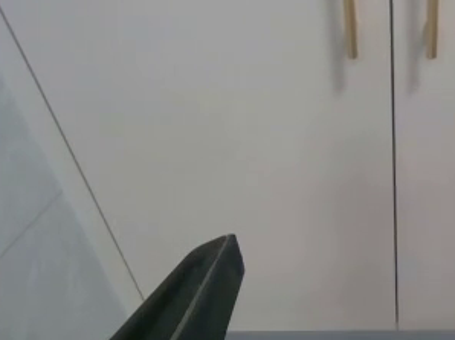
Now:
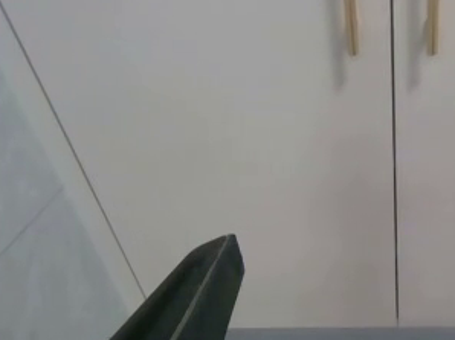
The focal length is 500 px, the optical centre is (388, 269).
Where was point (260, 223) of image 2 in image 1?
[259, 225]
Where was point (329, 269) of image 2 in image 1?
[328, 271]
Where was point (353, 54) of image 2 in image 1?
[353, 57]
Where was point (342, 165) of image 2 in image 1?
[342, 167]
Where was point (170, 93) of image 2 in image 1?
[169, 96]
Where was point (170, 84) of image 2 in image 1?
[169, 86]
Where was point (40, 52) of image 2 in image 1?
[39, 55]
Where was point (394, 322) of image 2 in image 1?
[394, 325]
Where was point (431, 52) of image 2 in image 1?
[430, 55]
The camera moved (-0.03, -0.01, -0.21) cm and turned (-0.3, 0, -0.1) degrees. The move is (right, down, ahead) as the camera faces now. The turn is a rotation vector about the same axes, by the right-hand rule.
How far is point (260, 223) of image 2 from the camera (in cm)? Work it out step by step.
Same point in image 1: (259, 225)
Lens distortion: small
With the camera's turn undone = (259, 225) rotated by (0.3, 0, 0.1) degrees = (259, 222)
Shift in x = 259 - 260 = -1 px, too small to triangulate
Estimated depth: about 68.9 cm
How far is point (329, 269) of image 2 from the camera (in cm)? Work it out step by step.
Same point in image 1: (328, 271)
Lens distortion: small
With the camera's turn undone = (328, 271) rotated by (0.3, 0, 0.1) degrees = (328, 268)
Shift in x = 328 - 329 = -1 px, too small to triangulate
Estimated depth: about 75.6 cm
